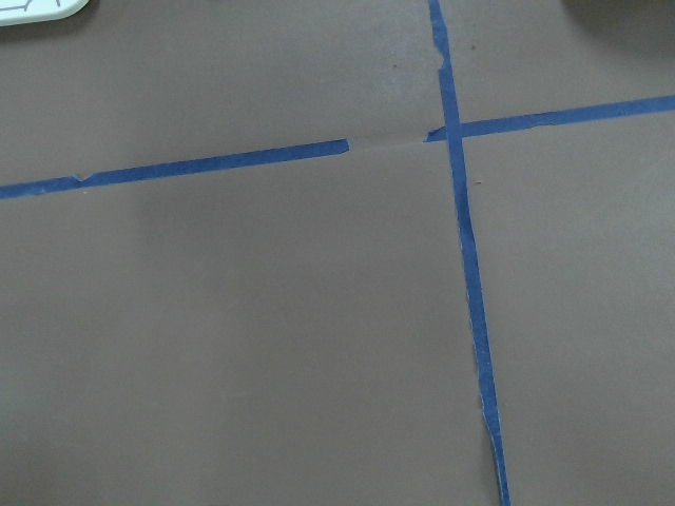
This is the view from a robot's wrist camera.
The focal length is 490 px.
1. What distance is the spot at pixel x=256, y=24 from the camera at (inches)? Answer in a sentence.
The estimated depth of the spot at pixel x=256, y=24 from the camera is 13.8 inches.
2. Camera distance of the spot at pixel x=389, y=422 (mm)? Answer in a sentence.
The spot at pixel x=389, y=422 sits 320 millimetres from the camera.
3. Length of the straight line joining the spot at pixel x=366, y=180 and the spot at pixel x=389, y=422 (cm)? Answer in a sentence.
The vector from the spot at pixel x=366, y=180 to the spot at pixel x=389, y=422 has a length of 16.2 centimetres.
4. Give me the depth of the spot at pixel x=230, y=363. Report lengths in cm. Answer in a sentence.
The spot at pixel x=230, y=363 appears at a camera distance of 33.2 centimetres.
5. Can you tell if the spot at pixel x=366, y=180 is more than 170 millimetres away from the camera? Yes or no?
yes
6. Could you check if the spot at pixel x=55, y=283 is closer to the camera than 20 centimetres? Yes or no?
no
